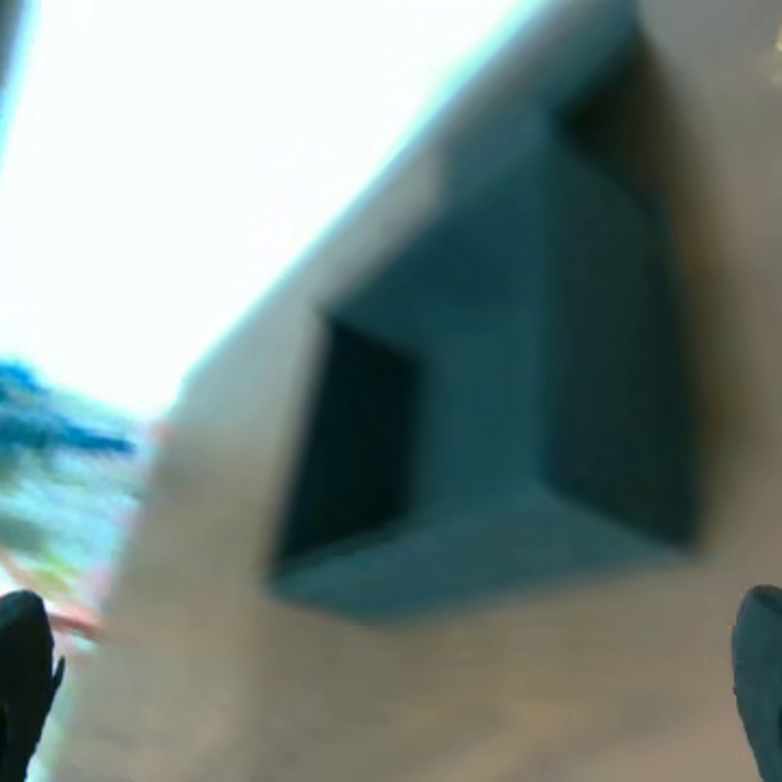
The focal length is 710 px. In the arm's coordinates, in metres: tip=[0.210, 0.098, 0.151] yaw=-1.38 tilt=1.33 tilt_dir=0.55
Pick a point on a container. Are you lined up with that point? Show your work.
Container: pixel (498, 413)
Spot straight below the gripper: right of the picture
Gap right in the picture ≈ -0.121 m
Gap up in the picture ≈ 0.192 m
Picture right, in the arm's axes = (cos(yaw), sin(yaw)) = (cos(-1.38), sin(-1.38)) = (0.190, -0.982)
Picture up, in the arm's axes = (-sin(yaw), cos(yaw)) = (0.982, 0.190)
Move = gap right · picture right + gap up · picture up = -0.121 · (0.190, -0.982) + 0.192 · (0.982, 0.190) = (0.166, 0.155) m
Goal = tip + move = (0.210, 0.098) + (0.166, 0.155) = (0.376, 0.253) m
Length of the move = √(0.166² + 0.155²) = 0.227 m
Lined up (within 0.02 m)? 0.227 ≥ 0.02, so no
